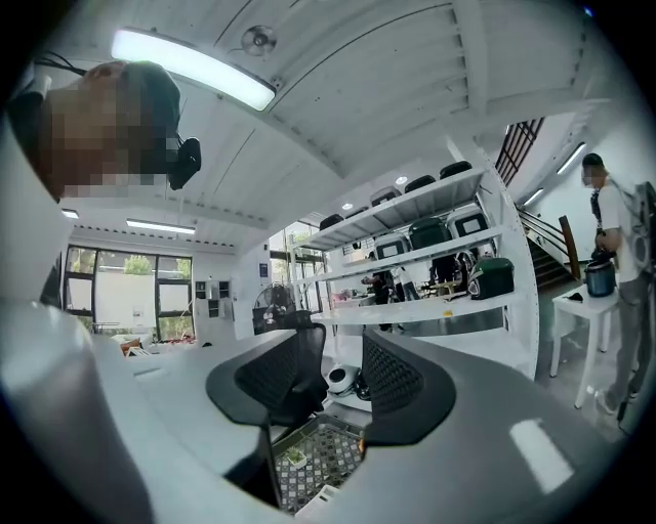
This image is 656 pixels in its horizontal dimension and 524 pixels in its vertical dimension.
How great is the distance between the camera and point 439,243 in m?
1.002

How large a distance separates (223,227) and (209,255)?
3.780 ft

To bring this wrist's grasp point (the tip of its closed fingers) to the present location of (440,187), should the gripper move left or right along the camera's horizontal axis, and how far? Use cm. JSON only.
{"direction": "right", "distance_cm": 78.2}

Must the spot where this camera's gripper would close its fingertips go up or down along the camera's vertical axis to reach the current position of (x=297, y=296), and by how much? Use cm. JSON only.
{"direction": "down", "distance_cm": 38.9}

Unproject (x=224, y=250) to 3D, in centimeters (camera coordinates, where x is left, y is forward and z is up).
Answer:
(284.8, 372.9, 14.9)

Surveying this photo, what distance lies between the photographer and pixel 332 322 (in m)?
1.324

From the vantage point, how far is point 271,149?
1.461 meters

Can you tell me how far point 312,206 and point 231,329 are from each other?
11.437ft

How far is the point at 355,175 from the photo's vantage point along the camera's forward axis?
1916 millimetres

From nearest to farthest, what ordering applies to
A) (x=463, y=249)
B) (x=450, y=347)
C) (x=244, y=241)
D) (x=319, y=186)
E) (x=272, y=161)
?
(x=450, y=347) < (x=463, y=249) < (x=272, y=161) < (x=319, y=186) < (x=244, y=241)

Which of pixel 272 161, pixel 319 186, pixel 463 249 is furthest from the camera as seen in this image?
pixel 319 186

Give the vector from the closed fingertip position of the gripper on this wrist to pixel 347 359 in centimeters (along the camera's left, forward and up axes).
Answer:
(-17.5, 112.3, -88.9)

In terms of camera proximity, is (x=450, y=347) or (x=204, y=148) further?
(x=204, y=148)

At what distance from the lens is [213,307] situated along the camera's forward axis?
120.44 inches

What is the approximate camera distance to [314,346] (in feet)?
4.028

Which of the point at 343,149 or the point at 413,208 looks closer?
the point at 413,208

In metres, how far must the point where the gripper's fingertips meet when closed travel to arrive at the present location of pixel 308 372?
1.417

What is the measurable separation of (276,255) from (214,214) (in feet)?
10.682

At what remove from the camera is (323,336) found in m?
1.226

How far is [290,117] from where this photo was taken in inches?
45.22

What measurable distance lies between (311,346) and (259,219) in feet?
8.435

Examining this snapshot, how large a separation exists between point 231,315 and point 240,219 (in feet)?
8.021

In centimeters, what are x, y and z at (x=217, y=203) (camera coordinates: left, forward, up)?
(181.1, 210.7, 85.6)

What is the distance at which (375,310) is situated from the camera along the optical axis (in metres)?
1.411

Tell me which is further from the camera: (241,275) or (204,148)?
(241,275)

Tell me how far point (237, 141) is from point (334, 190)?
1393 mm

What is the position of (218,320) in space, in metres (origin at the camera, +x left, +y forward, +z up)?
(2.642, 3.052, -1.562)
